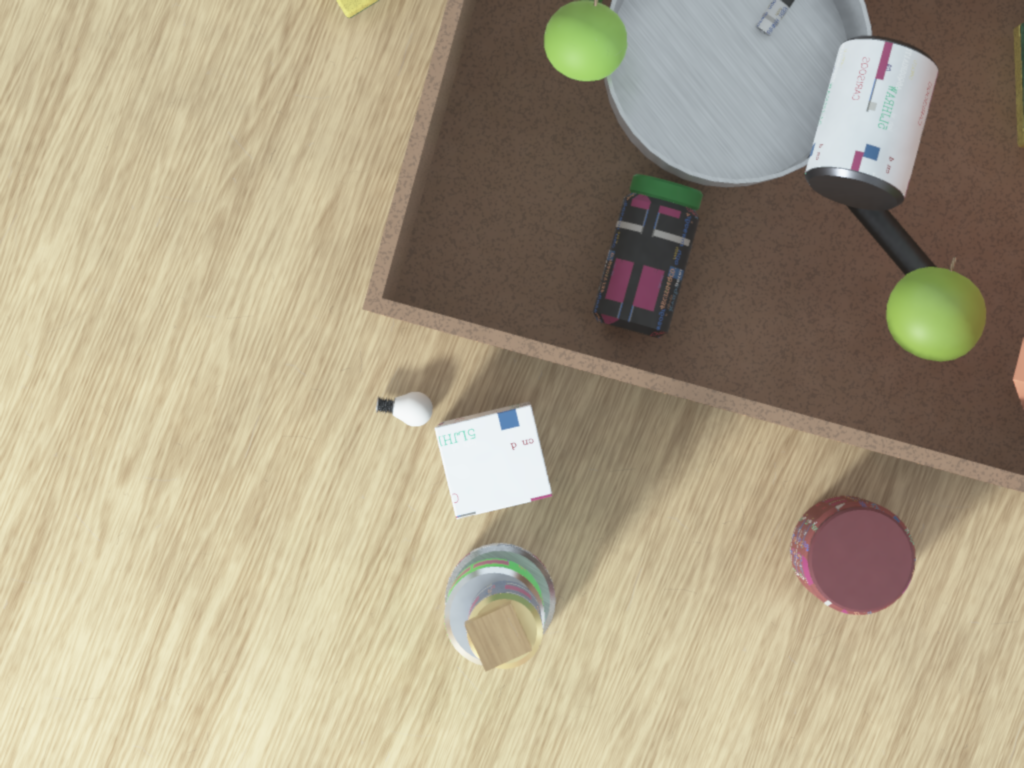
Need depth of the jar seen at 648,256 from the camera. Answer in metres. Format: JSON
=> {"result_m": 2.52}
I'd like the distance from the camera to the box seen at 493,460. Answer in metres. Format: JSON
=> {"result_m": 2.39}
How long would a straight line from the bulb seen at 407,408 to point 1014,476 be in metres? Format: JSON
=> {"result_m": 0.48}
Tell me the distance from the camera to the bulb seen at 407,408. Answer in metres. Format: JSON
=> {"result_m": 2.56}
